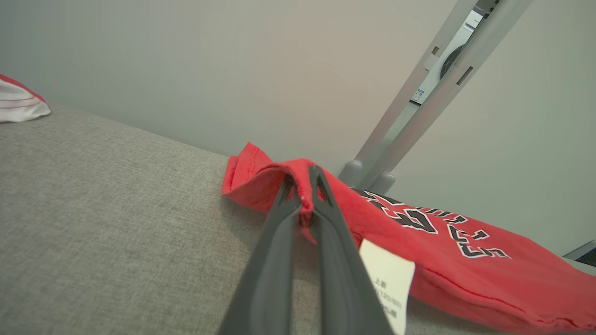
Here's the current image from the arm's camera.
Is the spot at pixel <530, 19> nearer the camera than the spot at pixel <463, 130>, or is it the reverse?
Between the spot at pixel <530, 19> and the spot at pixel <463, 130>, the one closer to the camera is the spot at pixel <530, 19>.
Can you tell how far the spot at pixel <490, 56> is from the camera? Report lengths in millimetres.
In camera coordinates, the spot at pixel <490, 56> has a depth of 367 mm.
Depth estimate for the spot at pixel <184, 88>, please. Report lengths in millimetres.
Seen from the camera, the spot at pixel <184, 88> lies at a depth of 421 mm.
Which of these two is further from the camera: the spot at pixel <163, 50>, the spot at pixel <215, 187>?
Of the spot at pixel <163, 50> and the spot at pixel <215, 187>, the one sitting further away is the spot at pixel <163, 50>.
